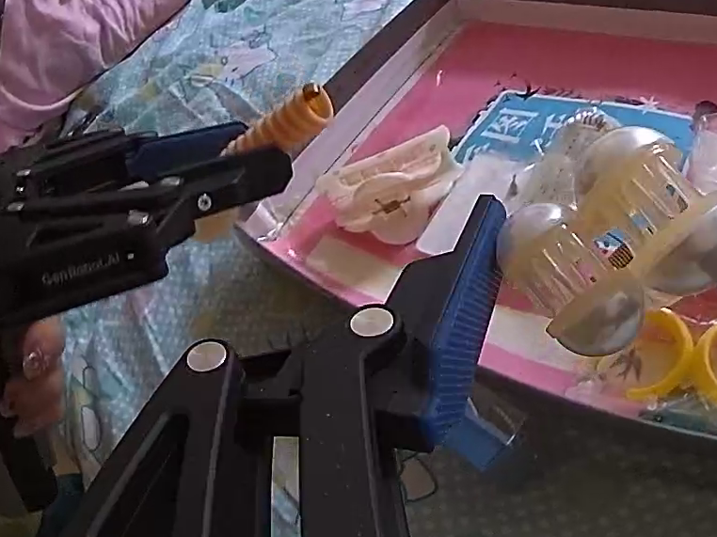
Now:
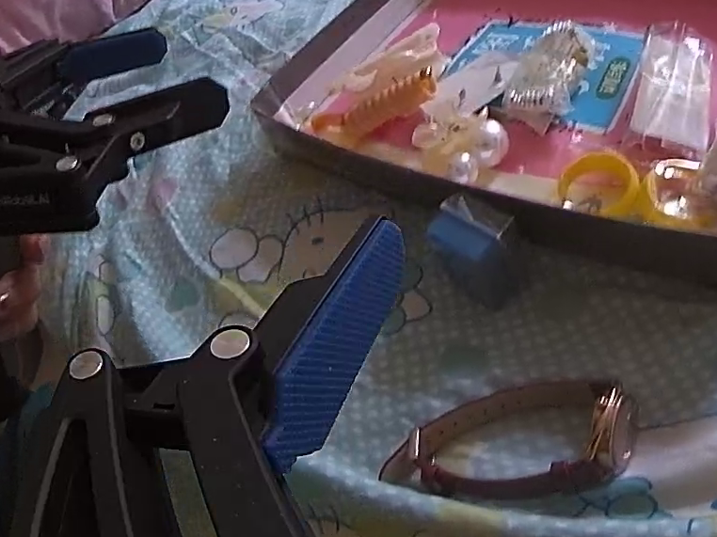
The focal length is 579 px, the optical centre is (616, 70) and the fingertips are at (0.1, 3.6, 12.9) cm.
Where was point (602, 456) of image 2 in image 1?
out of view
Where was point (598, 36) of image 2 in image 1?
[635, 116]
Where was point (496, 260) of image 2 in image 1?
[508, 462]
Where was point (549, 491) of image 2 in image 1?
out of view
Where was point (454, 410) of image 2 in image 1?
out of view
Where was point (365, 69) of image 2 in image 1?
[357, 170]
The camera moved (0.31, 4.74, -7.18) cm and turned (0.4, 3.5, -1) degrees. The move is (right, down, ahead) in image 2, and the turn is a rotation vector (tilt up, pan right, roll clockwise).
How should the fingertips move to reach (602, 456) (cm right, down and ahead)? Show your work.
In image 1: out of view, so can't triangulate
Depth by eye ≈ 15.8 cm
Right of the camera ≈ -0.5 cm
Down from the camera ≈ 12.6 cm
Offset = (right, down, depth) - fingertips = (-0.5, 12.6, 15.8) - (0.1, 3.6, 12.9) = (-0.6, 9.0, 2.9) cm
Between the fingers? no
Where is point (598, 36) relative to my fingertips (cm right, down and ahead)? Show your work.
In image 1: (635, 116)
Lens distortion: small
Without the rotation = (635, 116) rotated by (-0.4, -3.5, 1) degrees = (599, 120)
Parallax in y = 120 - 36 = 84 px
Pixels from centre = 120 - 70 = 50 px
Depth = (focal length · move down - pixels from centre · move ahead) / parallax = (579 · 4.74 - 50 · (-7.18)) / 84 = (2744.46 - (-359)) / 84 = 3103.46 / 84 = 36.9 cm
Right of the camera = (x - centre x) · depth / focal length = (598 - 616) · 36.9 / 579 = -1.1 cm
Down from the camera = (y - centre y) · depth / focal length = (36 - 70) · 36.9 / 579 = -2.2 cm
Offset = (right, down, depth) - fingertips = (-1.1, -2.2, 36.9) - (0.1, 3.6, 12.9) = (-1.2, -5.8, 24.0) cm
Between the fingers? no
